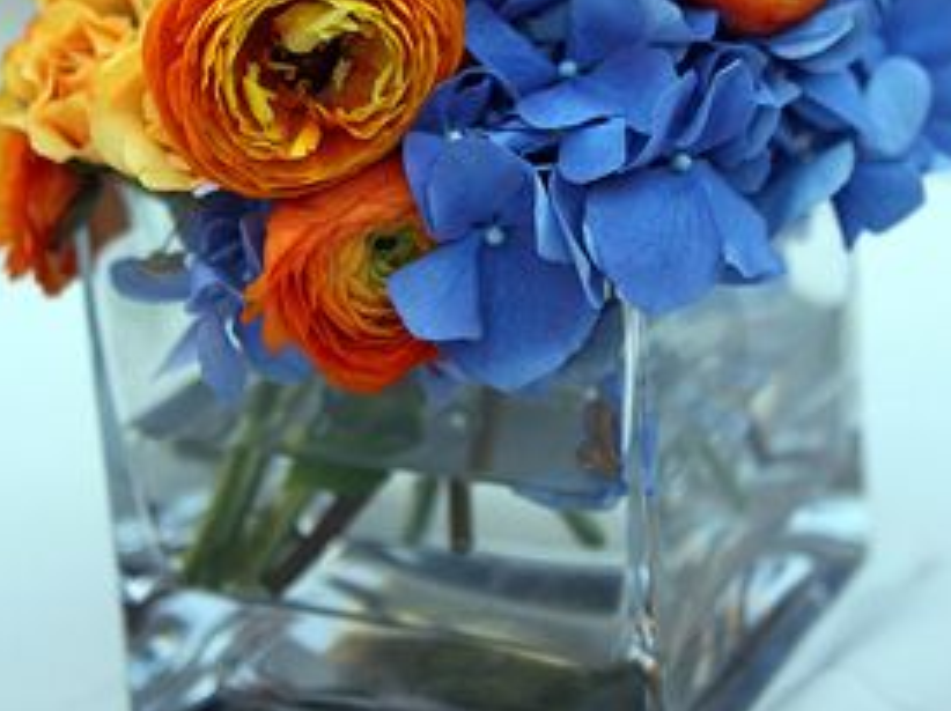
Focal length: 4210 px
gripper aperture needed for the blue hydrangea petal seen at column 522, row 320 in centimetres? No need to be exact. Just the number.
2
